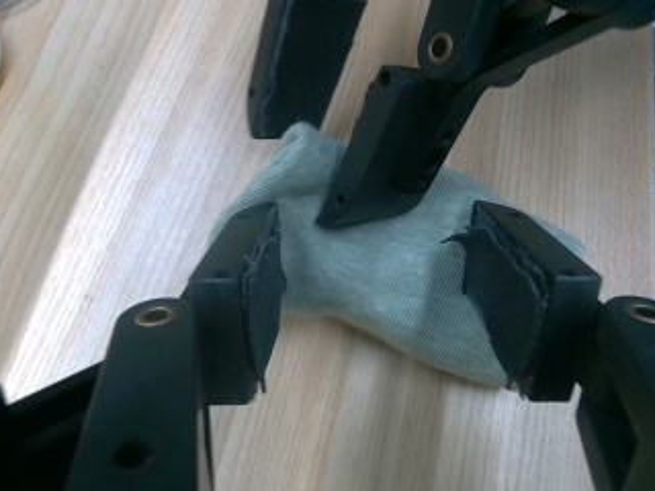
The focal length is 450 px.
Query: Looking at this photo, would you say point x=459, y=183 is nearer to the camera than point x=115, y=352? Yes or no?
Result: No
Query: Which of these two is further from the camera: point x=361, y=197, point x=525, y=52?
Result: Point x=361, y=197 is deeper.
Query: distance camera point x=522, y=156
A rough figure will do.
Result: Close to 138 mm.
